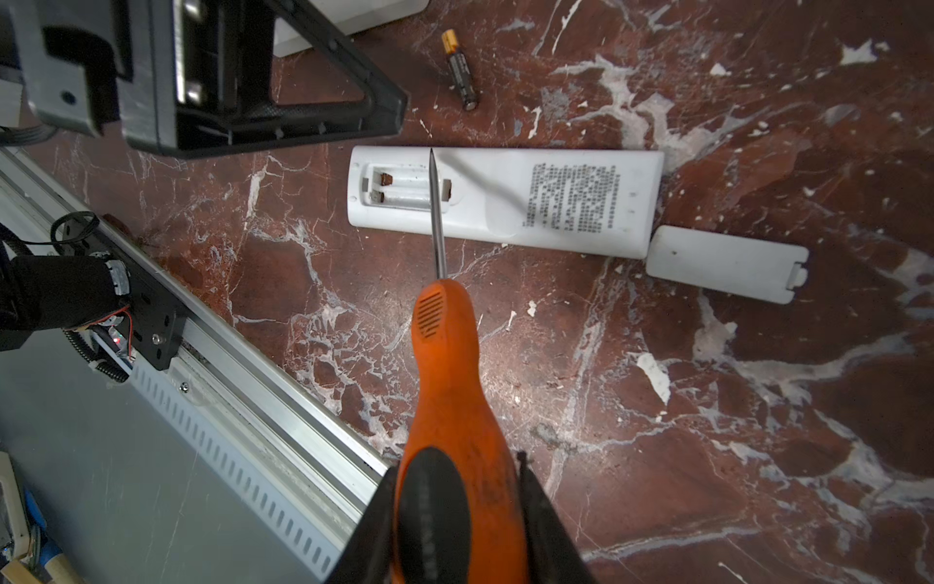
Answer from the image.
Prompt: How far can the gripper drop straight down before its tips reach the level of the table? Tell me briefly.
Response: To bring its tips level with the table, the hand must descend 11.9 cm.

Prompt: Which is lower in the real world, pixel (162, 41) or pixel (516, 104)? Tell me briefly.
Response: The one that's lower is pixel (516, 104).

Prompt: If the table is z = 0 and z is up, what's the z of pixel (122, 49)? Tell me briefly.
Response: Measured up from the table, pixel (122, 49) is at 13.9 cm.

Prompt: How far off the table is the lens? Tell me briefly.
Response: The lens's height over the table is 20.3 cm.

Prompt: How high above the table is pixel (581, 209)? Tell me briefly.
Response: Pixel (581, 209) is 1.9 cm above the table.

